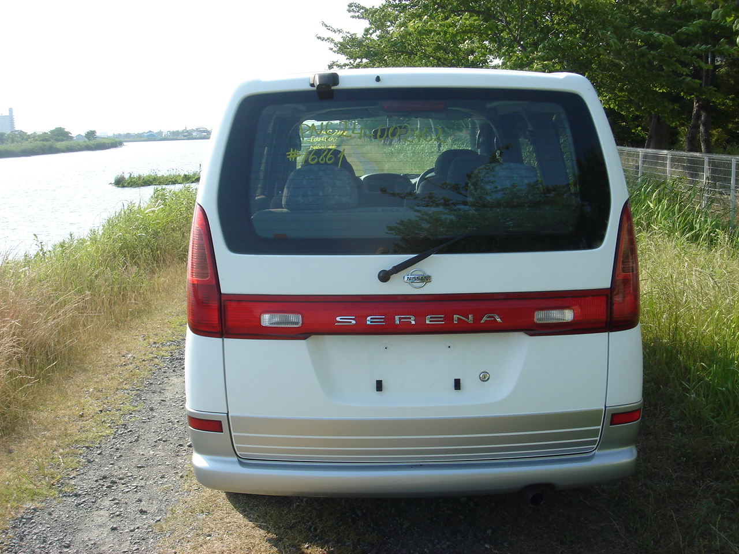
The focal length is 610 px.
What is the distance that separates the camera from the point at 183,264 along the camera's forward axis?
1002 cm

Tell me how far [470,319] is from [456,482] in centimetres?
63

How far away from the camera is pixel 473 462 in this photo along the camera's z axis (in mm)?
2367

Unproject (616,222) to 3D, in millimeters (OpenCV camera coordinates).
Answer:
(954, -210, 2334)

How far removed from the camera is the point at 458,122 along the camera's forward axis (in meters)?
2.42

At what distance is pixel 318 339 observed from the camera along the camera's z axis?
2.29 metres

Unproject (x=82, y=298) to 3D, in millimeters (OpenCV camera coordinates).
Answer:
(-3111, 234, 6555)

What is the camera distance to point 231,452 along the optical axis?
7.84ft

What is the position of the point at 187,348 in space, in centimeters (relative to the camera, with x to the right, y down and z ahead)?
(-73, 29, 243)

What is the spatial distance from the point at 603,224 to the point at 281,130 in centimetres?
129

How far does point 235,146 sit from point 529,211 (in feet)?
3.79

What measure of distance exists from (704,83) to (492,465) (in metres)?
21.8

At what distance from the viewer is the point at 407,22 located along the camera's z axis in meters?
14.3

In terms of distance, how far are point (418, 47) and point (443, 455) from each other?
15.7 meters

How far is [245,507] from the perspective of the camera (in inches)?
121

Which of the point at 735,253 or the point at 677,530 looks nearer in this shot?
the point at 677,530

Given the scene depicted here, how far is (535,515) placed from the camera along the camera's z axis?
2967 millimetres

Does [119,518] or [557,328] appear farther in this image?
[119,518]

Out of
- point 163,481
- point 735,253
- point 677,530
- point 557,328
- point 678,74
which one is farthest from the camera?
point 678,74

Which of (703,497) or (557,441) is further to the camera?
(703,497)

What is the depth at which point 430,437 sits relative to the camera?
2316 millimetres

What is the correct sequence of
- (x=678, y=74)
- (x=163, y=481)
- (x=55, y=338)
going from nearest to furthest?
(x=163, y=481) → (x=55, y=338) → (x=678, y=74)

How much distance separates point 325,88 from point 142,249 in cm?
869
